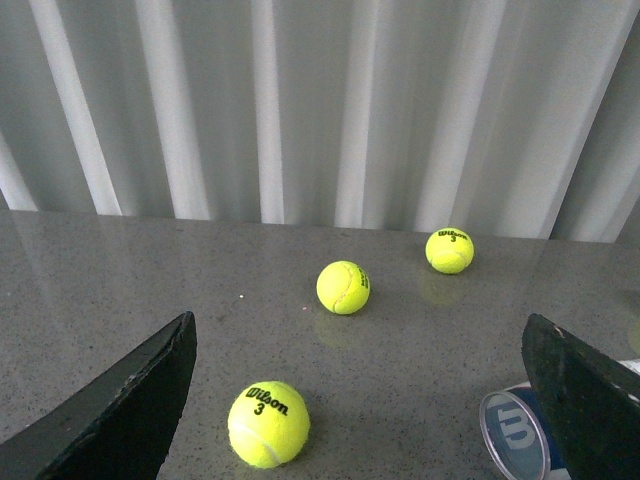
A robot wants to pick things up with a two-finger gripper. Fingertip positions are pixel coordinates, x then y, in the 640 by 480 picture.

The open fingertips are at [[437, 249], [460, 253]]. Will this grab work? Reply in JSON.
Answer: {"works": false, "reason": "too_narrow"}

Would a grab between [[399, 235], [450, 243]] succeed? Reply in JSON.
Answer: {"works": false, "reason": "finger_hits_object"}

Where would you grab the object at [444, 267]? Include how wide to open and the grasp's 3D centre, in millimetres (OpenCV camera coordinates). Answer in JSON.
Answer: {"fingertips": [[422, 247], [476, 255]], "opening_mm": 79, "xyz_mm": [194, 8, 598]}

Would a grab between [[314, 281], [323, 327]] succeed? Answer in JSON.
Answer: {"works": false, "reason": "slips"}

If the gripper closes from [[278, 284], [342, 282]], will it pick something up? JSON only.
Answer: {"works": false, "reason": "finger_hits_object"}

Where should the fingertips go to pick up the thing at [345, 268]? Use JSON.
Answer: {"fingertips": [[311, 291], [375, 288]]}

